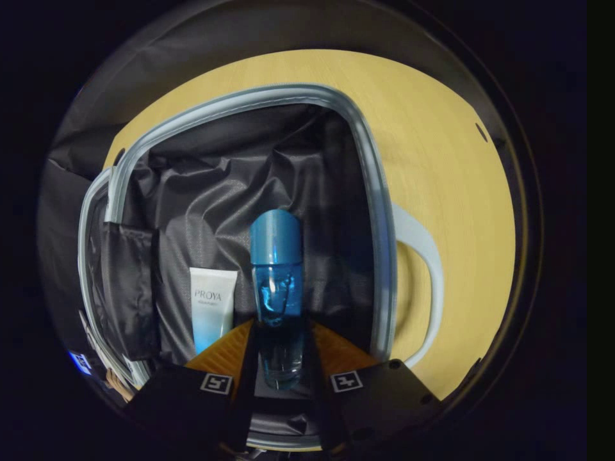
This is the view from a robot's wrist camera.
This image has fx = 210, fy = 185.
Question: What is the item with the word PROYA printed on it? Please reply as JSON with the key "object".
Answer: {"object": "tube"}

Question: Which is the far one, the spot at pixel (232, 346) or the spot at pixel (372, 387)?
Answer: spot at pixel (232, 346)

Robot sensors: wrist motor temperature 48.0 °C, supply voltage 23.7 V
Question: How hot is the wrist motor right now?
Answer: 48.0 °C

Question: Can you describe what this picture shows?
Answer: A wide-angle view shows a gripper with orange fingers over an open, black-lined bag holding a blue bottle and a white and blue tube, set on a light wood-coloured surface.

Question: How much distance separates the camera from the spot at pixel (206, 177)? In inches, please.
Answer: 7.6

Question: the depth at the blue bottle at (275, 281)? In inches, please.
Answer: 4.9

